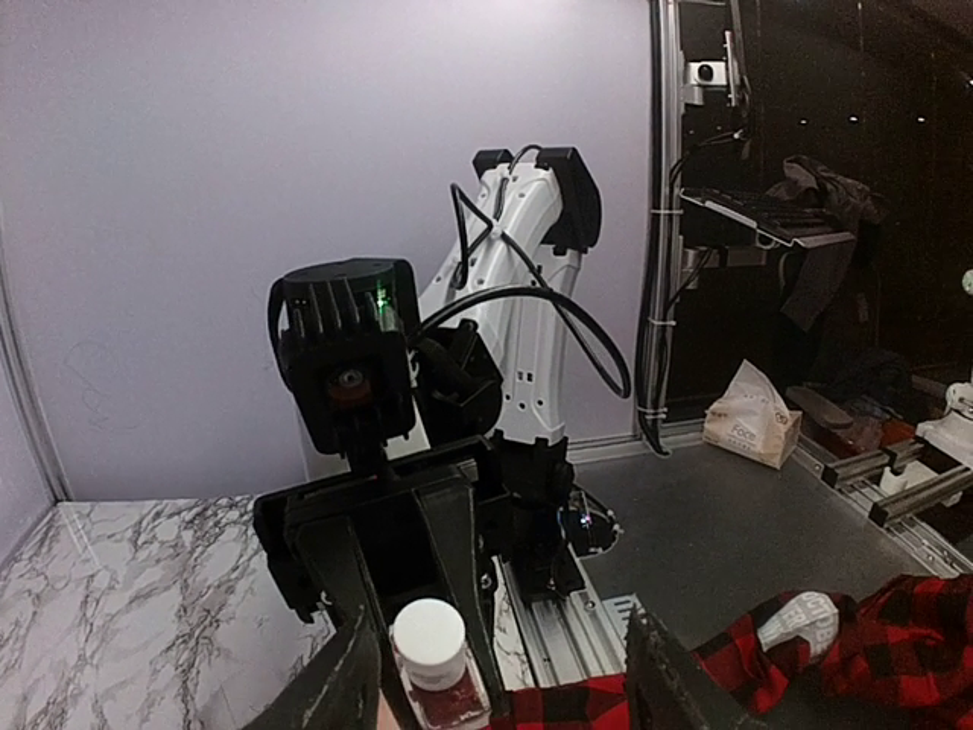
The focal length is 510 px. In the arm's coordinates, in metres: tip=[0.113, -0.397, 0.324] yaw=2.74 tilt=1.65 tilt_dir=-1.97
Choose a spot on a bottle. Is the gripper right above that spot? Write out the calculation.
Bottle: pixel (438, 676)
Spot straight below the gripper: below the picture
Gap right in the picture: about -0.014 m
Gap up in the picture: about 0.006 m
Picture right, in the arm's axes = (cos(yaw), sin(yaw)) = (cos(2.74), sin(2.74)) = (-0.920, 0.391)
Picture up, in the arm's axes = (-sin(yaw), cos(yaw)) = (-0.391, -0.920)
Move = gap right * picture right + gap up * picture up = -0.014 * (-0.920, 0.391) + 0.006 * (-0.391, -0.920) = (0.011, -0.011) m
New position = tip + move = (0.113, -0.397) + (0.011, -0.011) = (0.124, -0.408) m
Distance to move = sqrt(0.011^2 + (-0.011)^2) = 0.016 m
Lined up (within 0.02 m)? 0.016 < 0.02, so yes
